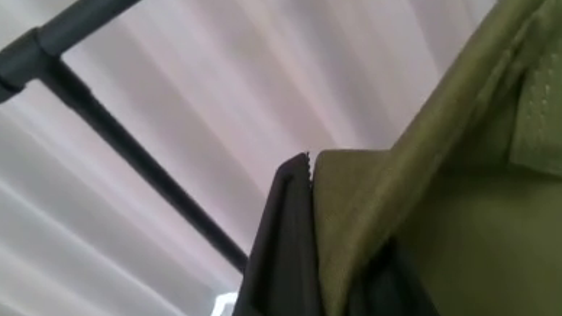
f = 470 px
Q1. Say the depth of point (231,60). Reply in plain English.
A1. Measured from the camera, point (231,60) is 103 cm away.

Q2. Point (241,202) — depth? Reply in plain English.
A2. In this image, the depth of point (241,202) is roughly 127 cm.

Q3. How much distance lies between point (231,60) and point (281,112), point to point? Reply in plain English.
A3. Between point (231,60) and point (281,112), the distance is 18 cm.

